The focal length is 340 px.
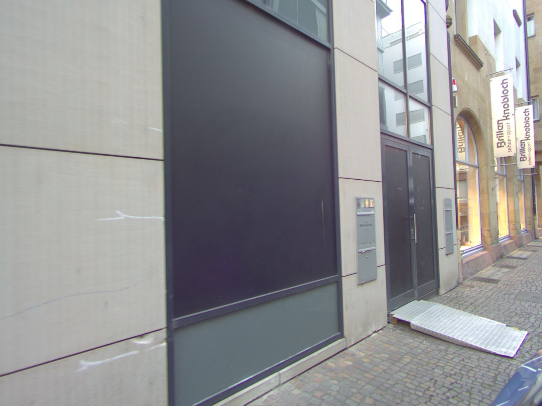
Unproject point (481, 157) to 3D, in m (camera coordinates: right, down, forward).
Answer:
(5.68, -1.20, 9.25)

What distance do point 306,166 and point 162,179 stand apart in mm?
1497

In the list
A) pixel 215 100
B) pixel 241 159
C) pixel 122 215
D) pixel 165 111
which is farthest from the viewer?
pixel 241 159

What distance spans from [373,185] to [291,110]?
60.1 inches

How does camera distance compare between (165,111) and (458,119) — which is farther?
(458,119)

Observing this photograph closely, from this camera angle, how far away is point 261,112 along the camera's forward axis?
2767 mm

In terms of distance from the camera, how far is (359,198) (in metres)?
3.79

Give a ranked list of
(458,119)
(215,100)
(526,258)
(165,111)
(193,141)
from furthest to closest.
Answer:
(526,258) > (458,119) > (215,100) > (193,141) > (165,111)

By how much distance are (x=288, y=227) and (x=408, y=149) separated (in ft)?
9.60

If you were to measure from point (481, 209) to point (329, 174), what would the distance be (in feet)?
25.0

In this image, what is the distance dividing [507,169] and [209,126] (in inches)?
514

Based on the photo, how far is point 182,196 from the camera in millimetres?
2223

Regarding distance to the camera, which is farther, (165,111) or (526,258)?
(526,258)

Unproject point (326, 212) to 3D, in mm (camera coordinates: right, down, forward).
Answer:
(554, 95, 3419)

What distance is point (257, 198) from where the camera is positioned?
108 inches

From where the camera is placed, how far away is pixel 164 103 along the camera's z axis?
210cm

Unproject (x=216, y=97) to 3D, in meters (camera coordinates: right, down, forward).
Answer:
(-0.41, -0.75, 2.45)

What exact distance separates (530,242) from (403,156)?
11.8 m

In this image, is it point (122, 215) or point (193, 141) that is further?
point (193, 141)

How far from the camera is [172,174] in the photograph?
217cm

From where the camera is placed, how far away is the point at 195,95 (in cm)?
230

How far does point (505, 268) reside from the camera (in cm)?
804

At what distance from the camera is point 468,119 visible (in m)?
8.57
